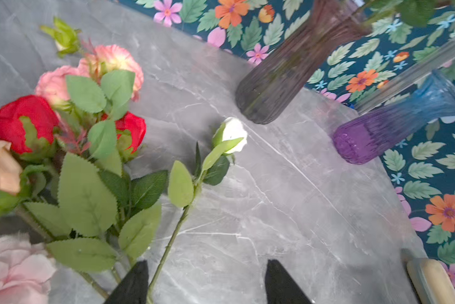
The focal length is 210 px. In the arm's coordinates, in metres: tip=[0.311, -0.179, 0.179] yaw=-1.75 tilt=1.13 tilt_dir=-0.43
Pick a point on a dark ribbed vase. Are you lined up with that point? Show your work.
Dark ribbed vase: pixel (295, 66)
Spot straight below the gripper: (132, 295)
Offset right in the image ≈ 0.170 m
Offset up in the image ≈ 0.286 m
Image right, in the arm's axes = (cos(yaw), sin(yaw)) = (cos(-1.75), sin(-1.75)) = (-0.178, -0.984)
Image up, in the arm's axes = (-sin(yaw), cos(yaw)) = (0.984, -0.178)
Move = offset right * image right + offset up * image up = 0.170 * (-0.178, -0.984) + 0.286 * (0.984, -0.178) = (0.251, -0.218) m
Goal = tip + move = (0.311, -0.179) + (0.251, -0.218) = (0.562, -0.397) m
Length of the move = sqrt(0.251^2 + (-0.218)^2) = 0.332 m
Lined up (within 0.02 m)? 0.332 >= 0.02, so no
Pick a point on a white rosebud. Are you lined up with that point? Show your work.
White rosebud: pixel (232, 132)
Spot straight below the gripper: (132, 295)
Offset right in the image ≈ 0.099 m
Offset up in the image ≈ 0.195 m
Image right, in the arm's axes = (cos(yaw), sin(yaw)) = (cos(-1.75), sin(-1.75)) = (-0.178, -0.984)
Image up, in the arm's axes = (-sin(yaw), cos(yaw)) = (0.984, -0.178)
Move = offset right * image right + offset up * image up = 0.099 * (-0.178, -0.984) + 0.195 * (0.984, -0.178) = (0.174, -0.132) m
Goal = tip + move = (0.311, -0.179) + (0.174, -0.132) = (0.485, -0.311) m
Length of the move = sqrt(0.174^2 + (-0.132)^2) = 0.218 m
Lined up (within 0.02 m)? 0.218 >= 0.02, so no
